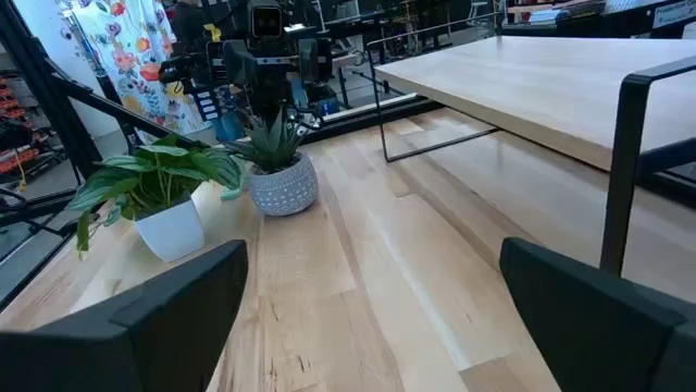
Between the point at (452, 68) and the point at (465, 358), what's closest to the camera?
The point at (465, 358).
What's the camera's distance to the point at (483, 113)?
255 mm.
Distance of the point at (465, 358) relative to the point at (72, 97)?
796 mm.
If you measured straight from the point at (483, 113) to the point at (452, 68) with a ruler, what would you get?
168 mm.
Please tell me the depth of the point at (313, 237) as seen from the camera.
421 mm.
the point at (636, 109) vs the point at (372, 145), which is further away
The point at (372, 145).
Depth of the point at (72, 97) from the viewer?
663 mm.
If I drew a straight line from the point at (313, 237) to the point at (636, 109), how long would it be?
332 mm.
